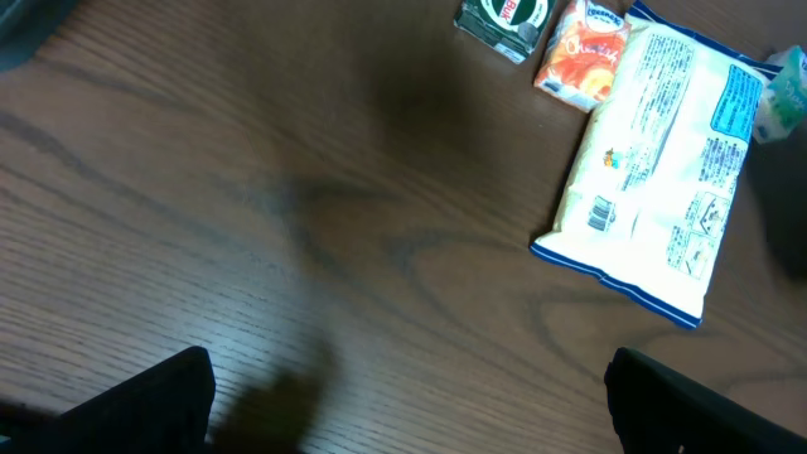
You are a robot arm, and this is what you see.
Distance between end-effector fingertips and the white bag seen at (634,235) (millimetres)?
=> 260 millimetres.
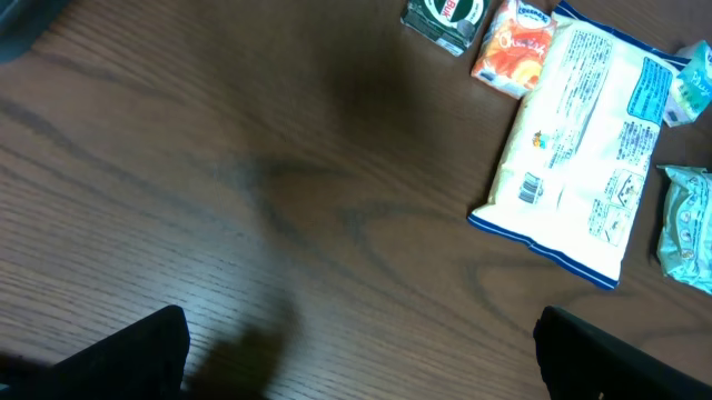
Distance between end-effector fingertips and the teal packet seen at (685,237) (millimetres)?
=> 409 millimetres.
